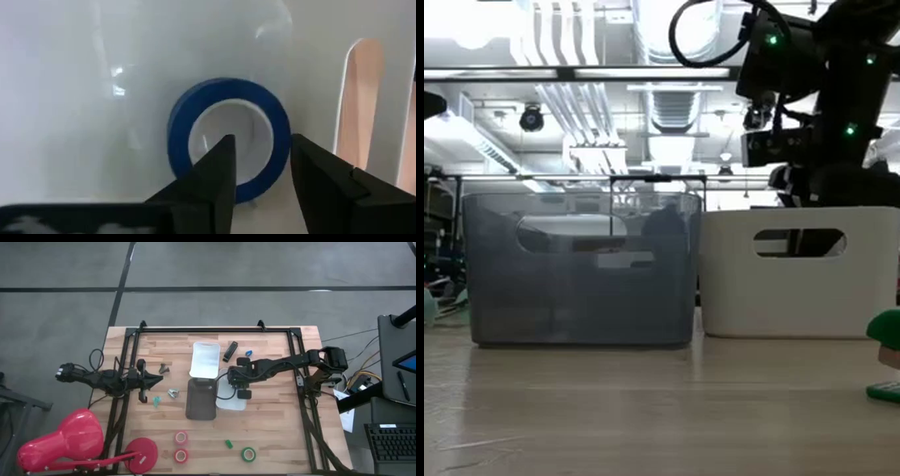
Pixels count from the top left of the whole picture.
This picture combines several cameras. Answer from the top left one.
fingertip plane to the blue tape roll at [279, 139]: 18 mm.
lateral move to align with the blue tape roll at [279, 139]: Right: 6 mm.
